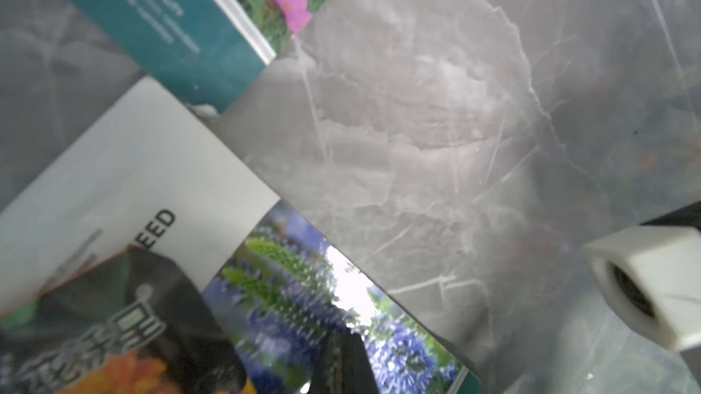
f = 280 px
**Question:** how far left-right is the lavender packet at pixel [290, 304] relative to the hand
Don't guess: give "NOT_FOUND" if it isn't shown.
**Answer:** left 1.7 cm

